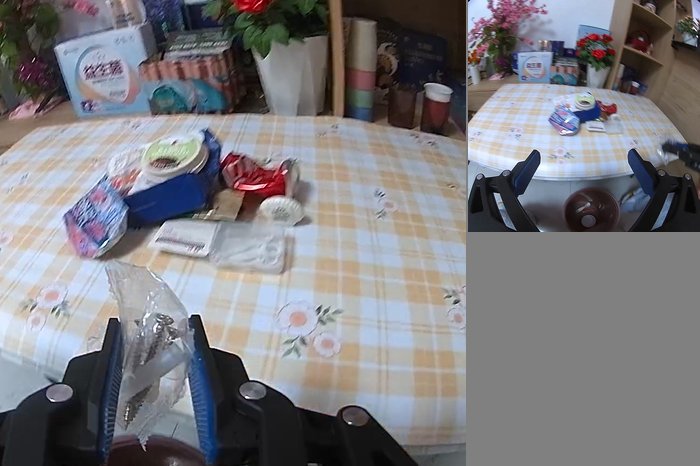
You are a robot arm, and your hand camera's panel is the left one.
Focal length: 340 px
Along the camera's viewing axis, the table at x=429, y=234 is 391 mm out.
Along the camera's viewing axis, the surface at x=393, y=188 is 469 mm out.
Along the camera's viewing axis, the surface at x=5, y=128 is 985 mm out.
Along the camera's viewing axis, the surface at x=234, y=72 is 738 mm out.
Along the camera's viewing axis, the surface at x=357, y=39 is 574 mm out.
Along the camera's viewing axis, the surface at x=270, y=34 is 535 mm out.
